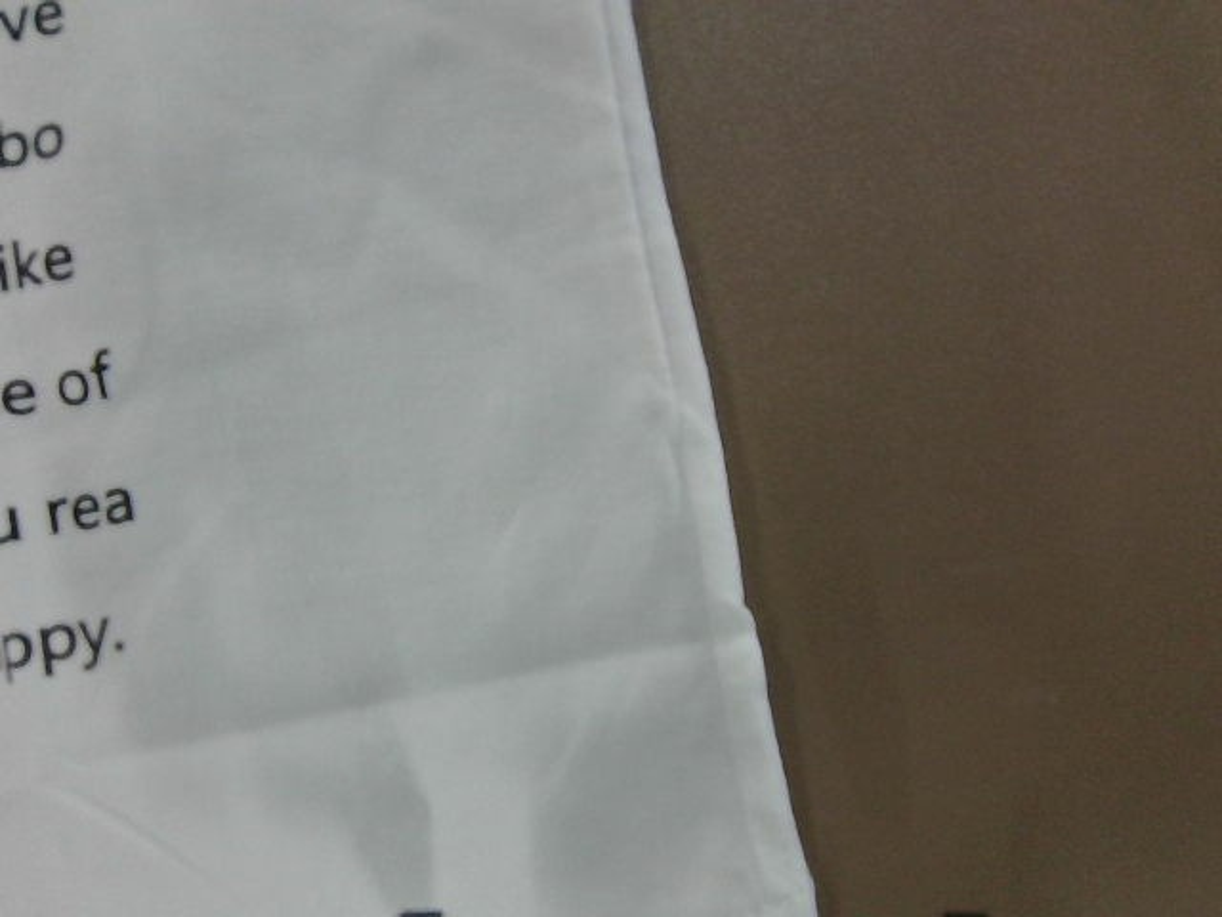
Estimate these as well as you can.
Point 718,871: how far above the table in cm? 0.0
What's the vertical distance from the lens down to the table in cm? 15.5
